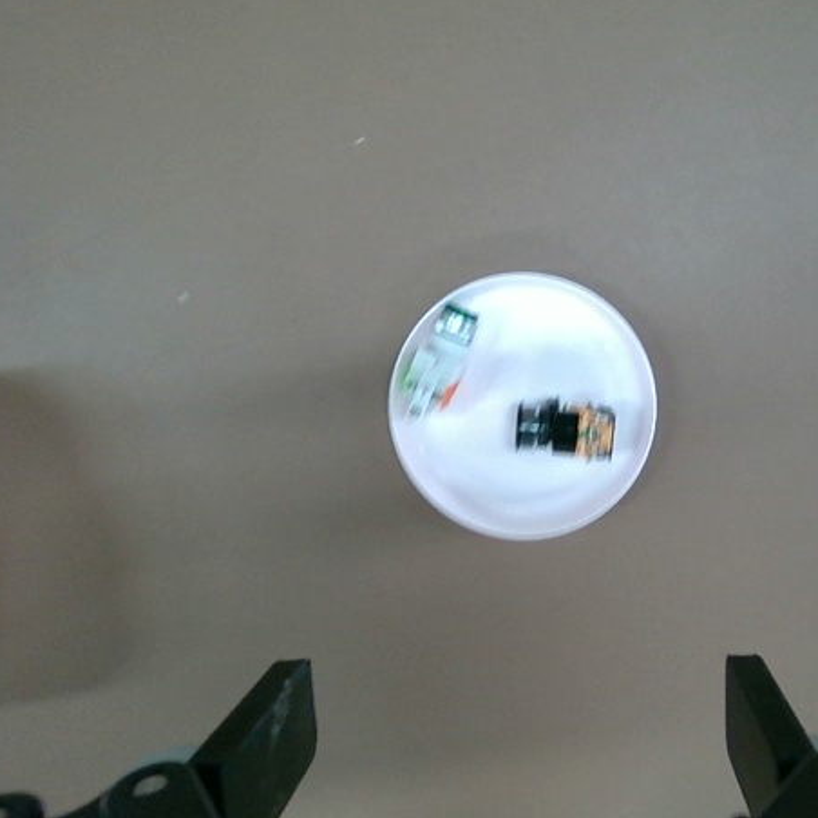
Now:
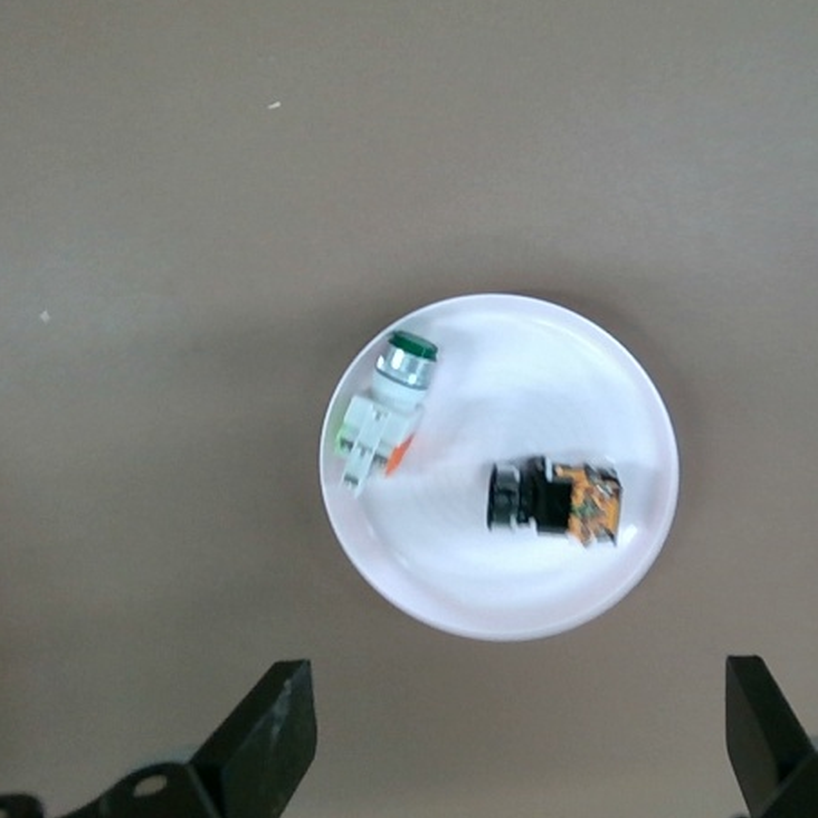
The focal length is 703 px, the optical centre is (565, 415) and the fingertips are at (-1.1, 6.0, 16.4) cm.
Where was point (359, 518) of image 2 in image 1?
[417, 443]
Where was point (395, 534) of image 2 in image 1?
[443, 456]
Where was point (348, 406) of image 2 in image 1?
[413, 357]
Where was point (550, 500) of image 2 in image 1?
[562, 426]
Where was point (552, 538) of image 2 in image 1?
[563, 457]
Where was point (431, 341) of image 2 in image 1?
[474, 309]
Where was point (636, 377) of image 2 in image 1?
[626, 338]
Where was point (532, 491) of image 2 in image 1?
[549, 420]
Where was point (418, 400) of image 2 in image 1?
[463, 355]
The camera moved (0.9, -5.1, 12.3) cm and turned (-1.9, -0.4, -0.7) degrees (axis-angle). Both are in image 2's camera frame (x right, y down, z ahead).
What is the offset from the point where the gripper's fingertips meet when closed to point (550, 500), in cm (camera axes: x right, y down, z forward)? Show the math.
Match in image 1: (562, 426)
Lens distortion: small
Without the rotation = (562, 426) rotated by (1.9, 0.4, 0.7) degrees = (567, 403)
Disparity in y = 403 − 500 = -97 px
Pixels from centre = 403 − 415 = -12 px
Depth = (focal length × move down − pixels from centre × move ahead) ÷ disparity = (703 × (-5.1) − (-12) × 12.3) ÷ (-97) = (-3585.3 − (-147.6)) ÷ (-97) = -3437.7 ÷ (-97) = 35.4 cm
Right of the camera = (x − centre x) × depth ÷ focal length = (550 − 565) × 35.4 ÷ 703 = -0.8 cm
Down from the camera = (y − centre y) × depth ÷ focal length = (500 − 415) × 35.4 ÷ 703 = 4.3 cm
From the fingertips = (right, down, depth) − fingertips = (-0.8, 4.3, 35.4) − (-1.1, 6.0, 16.4) = (0.3, -1.7, 19.0) cm
Between the fingers? no
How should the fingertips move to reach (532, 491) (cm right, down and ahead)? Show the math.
Match in image 1: (549, 420)
Lens distortion: small
Without the rotation = (549, 420) rotated by (1.9, 0.4, 0.7) degrees = (554, 397)
Disparity in y = 397 − 491 = -94 px
Pixels from centre = 397 − 415 = -18 px
Depth = (focal length × move down − pixels from centre × move ahead) ÷ disparity = (703 × (-5.1) − (-18) × 12.3) ÷ (-94) = (-3585.3 − (-221.4)) ÷ (-94) = -3363.9 ÷ (-94) = 35.8 cm
Right of the camera = (x − centre x) × depth ÷ focal length = (532 − 565) × 35.8 ÷ 703 = -1.7 cm
Down from the camera = (y − centre y) × depth ÷ focal length = (491 − 415) × 35.8 ÷ 703 = 3.9 cm
From the fingertips = (right, down, depth) − fingertips = (-1.7, 3.9, 35.8) − (-1.1, 6.0, 16.4) = (-0.6, -2.1, 19.4) cm
Between the fingers? no
